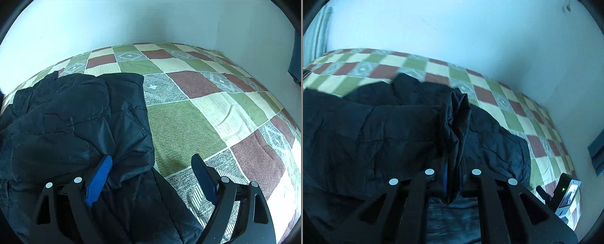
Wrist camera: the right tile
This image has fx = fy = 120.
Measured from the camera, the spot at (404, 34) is 41.9cm away.
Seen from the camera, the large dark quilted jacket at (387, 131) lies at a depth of 17.0cm.
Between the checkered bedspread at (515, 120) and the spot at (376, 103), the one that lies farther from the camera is the checkered bedspread at (515, 120).
